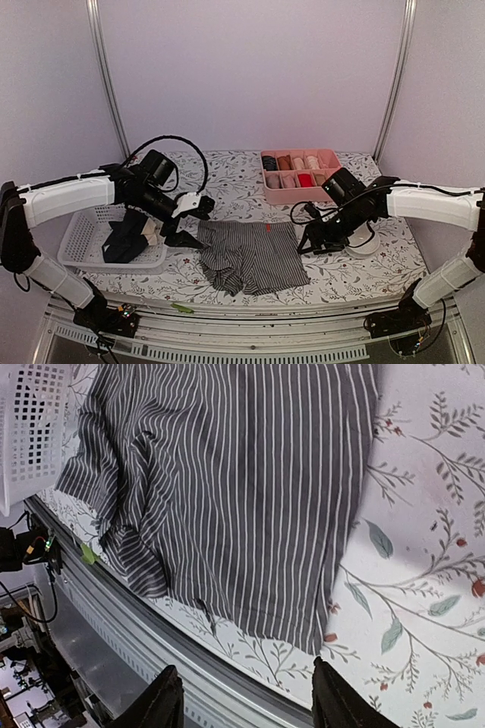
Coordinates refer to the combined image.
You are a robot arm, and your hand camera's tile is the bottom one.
If I'm looking through this camera, how far away is the point at (359, 533)? -> Its depth is about 0.144 m.
Pick the farther one: the point at (421, 389) or the striped underwear at (242, 478). -> The striped underwear at (242, 478) is further away.
How far away does the point at (430, 686) sit from the point where this was shot? -> 0.135 m, roughly.
Checking: how far is the point at (63, 613) from my camera right now? -> It's about 0.506 m away.
From the camera's point of view, which is nearer: the point at (102, 381) or the point at (41, 550)? -> The point at (102, 381) is nearer the lens.
